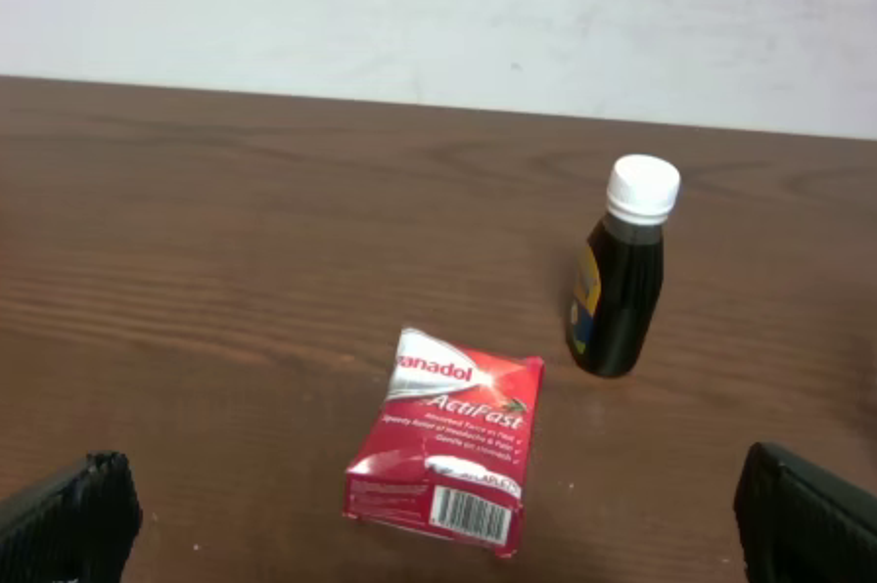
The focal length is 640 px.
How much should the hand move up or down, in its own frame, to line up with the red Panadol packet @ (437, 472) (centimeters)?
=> 11 centimeters down
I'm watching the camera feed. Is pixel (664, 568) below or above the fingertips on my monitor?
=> below
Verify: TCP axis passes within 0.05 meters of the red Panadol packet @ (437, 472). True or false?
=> false
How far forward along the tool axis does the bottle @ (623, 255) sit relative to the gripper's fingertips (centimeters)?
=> roughly 19 centimeters
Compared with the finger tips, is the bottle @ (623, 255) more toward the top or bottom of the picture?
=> top
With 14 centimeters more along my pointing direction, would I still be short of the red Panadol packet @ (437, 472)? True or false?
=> false
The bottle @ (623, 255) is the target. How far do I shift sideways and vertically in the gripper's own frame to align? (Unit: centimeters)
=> 9 centimeters right and 5 centimeters down
